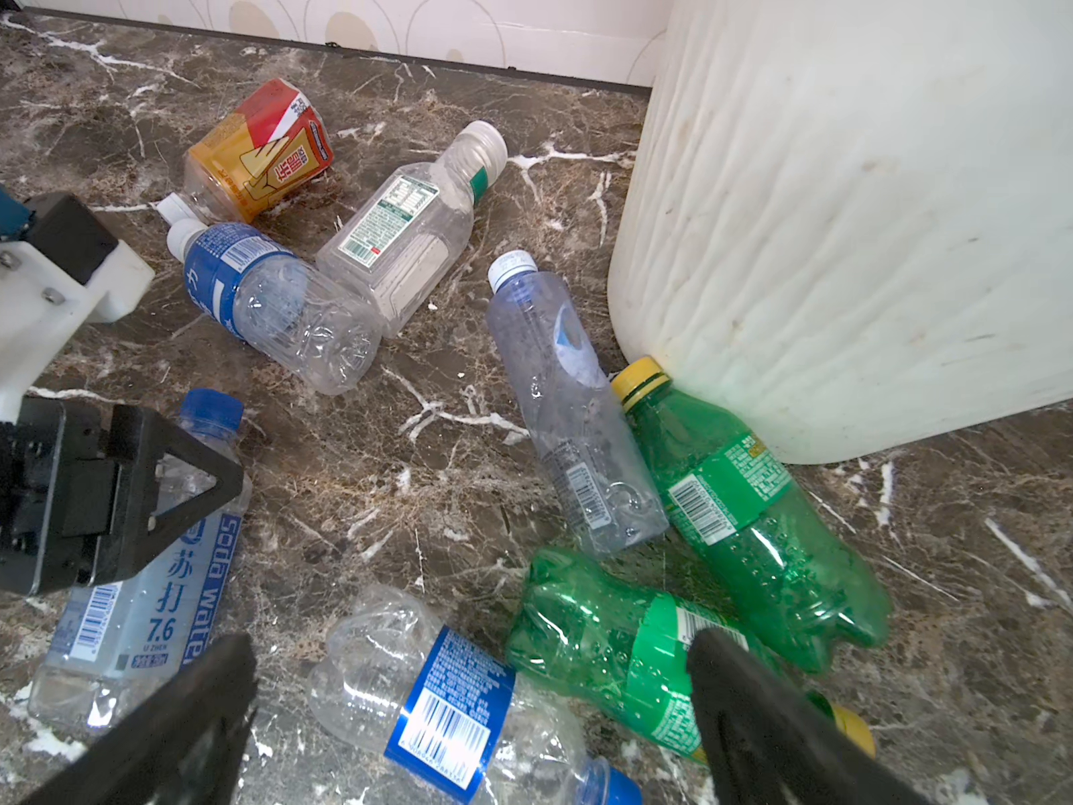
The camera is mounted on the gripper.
Q: The green bottle @ (809, 596) stays put; if you carried the blue-labelled bottle @ (273, 300) there, would you move it right or left across the image?
a) left
b) right
A: b
Q: Does the width of the green bottle @ (809, 596) fall short of 3 cm?
a) No
b) Yes
A: a
Q: Can you confirm whether the blue-labelled bottle @ (273, 300) is wider than 2 cm?
a) Yes
b) No
A: a
Q: Within the camera frame, is the green bottle @ (809, 596) situated up or down from the blue-labelled bottle @ (273, 300)?
a) up
b) down
A: b
